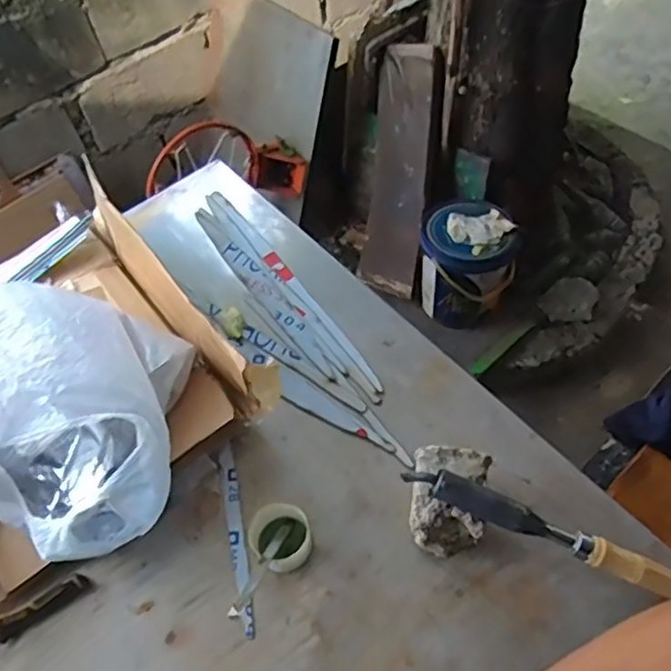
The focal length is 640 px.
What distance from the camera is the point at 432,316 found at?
5.426 ft

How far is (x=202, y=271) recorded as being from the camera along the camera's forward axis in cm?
98.6

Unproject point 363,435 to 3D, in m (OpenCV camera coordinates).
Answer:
(0.035, 0.127, 0.817)

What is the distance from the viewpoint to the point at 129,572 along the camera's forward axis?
0.748m

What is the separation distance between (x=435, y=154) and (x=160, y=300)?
90.2 centimetres

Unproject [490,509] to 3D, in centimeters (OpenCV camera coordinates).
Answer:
(16.3, 18.3, 67.4)

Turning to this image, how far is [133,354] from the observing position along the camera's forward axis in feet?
2.455

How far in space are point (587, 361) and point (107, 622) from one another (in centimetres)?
129.1

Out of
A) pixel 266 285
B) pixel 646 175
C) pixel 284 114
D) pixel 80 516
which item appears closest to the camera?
pixel 80 516

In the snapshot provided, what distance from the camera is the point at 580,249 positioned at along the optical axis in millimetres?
1761

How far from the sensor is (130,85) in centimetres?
172.1

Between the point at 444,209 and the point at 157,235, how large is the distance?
0.761 meters

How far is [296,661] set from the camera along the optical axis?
0.679m

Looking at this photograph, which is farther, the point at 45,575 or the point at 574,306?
the point at 574,306

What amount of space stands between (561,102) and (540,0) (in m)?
0.303

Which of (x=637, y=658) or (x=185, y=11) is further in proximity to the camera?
(x=185, y=11)

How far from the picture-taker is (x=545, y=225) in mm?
1745

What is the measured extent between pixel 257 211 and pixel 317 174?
2.607 feet

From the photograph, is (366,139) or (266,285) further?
(366,139)

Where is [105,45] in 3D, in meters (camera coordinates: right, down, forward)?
(-0.575, -0.727, 1.603)

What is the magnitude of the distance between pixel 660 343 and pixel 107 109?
1.564 meters

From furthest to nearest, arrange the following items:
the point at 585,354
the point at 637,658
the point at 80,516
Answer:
the point at 585,354, the point at 80,516, the point at 637,658

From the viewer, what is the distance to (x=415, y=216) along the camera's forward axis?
159.9 centimetres
